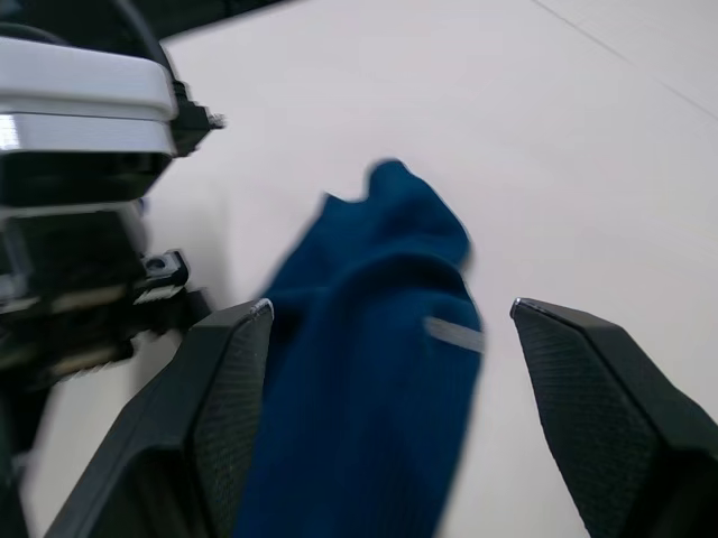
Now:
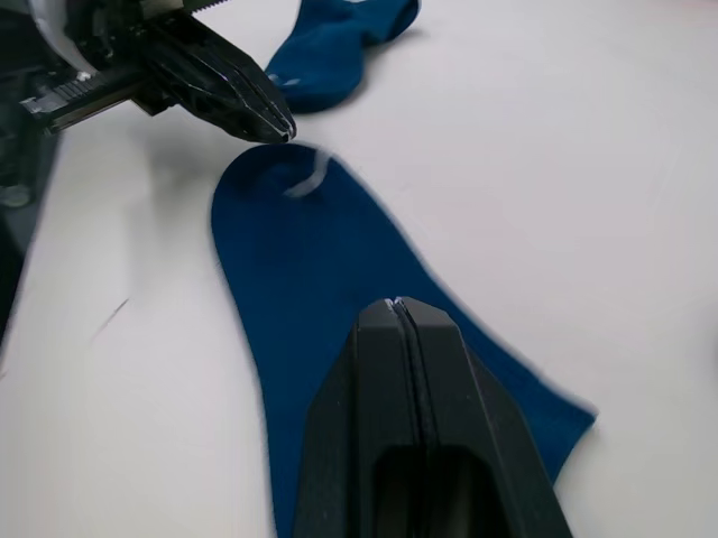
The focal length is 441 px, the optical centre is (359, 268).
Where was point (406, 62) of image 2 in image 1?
[445, 160]
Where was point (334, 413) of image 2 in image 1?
on the gripper
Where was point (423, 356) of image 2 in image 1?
on the gripper
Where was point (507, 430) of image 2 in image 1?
on the gripper
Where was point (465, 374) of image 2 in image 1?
on the gripper
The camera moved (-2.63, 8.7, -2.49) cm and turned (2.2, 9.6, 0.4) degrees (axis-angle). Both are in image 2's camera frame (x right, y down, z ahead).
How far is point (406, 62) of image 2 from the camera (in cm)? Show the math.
Same point in image 1: (445, 160)
Lens distortion: small
Without the rotation = (445, 160) rotated by (-2.2, -9.6, -0.4) degrees = (369, 179)
Disparity in y = 179 - 62 = 117 px
Pixels from centre = 179 - 268 = -89 px
Depth = (focal length × move down - pixels from centre × move ahead) / disparity = (441 × 8.7 - (-89) × (-2.49)) / 117 = (3836.7 - 221.61) / 117 = 3615.09 / 117 = 30.9 cm
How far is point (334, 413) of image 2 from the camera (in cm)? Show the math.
Same point in image 1: it moves with the camera, so can't triangulate
Depth ≈ 6.3 cm
